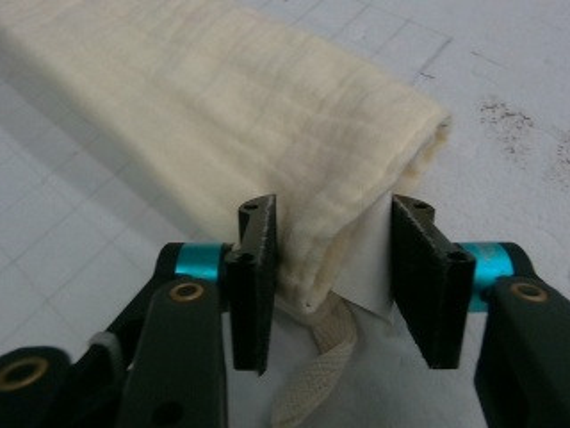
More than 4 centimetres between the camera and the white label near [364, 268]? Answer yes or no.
yes

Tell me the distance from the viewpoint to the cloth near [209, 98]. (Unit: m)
around 0.122 metres

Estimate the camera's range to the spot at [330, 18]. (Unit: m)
around 0.165 metres

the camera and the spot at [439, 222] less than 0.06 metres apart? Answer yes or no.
no

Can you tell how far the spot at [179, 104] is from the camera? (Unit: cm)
around 12.6 centimetres

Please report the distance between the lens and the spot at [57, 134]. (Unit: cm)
around 14.6 centimetres

